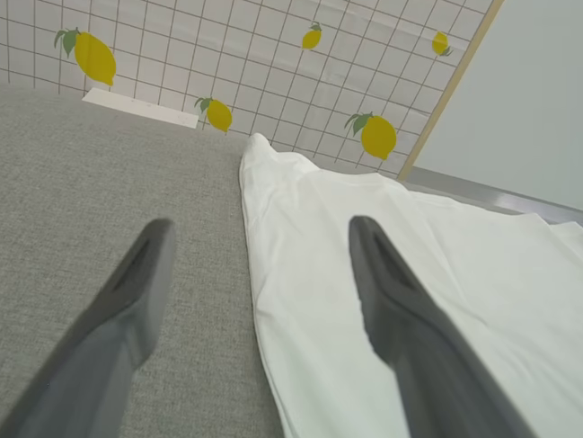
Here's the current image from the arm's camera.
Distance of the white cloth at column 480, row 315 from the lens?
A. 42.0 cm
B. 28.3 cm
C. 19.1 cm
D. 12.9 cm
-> B. 28.3 cm
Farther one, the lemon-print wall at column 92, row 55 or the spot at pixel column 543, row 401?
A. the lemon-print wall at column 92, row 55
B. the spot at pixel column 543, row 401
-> A. the lemon-print wall at column 92, row 55
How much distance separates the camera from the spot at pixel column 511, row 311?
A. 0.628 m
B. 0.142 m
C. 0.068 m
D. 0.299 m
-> D. 0.299 m
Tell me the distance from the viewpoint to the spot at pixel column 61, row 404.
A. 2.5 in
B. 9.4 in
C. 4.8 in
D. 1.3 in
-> A. 2.5 in
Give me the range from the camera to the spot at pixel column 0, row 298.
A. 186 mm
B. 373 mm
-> A. 186 mm
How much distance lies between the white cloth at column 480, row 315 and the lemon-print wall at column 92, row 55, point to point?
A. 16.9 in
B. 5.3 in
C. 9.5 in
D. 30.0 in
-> D. 30.0 in
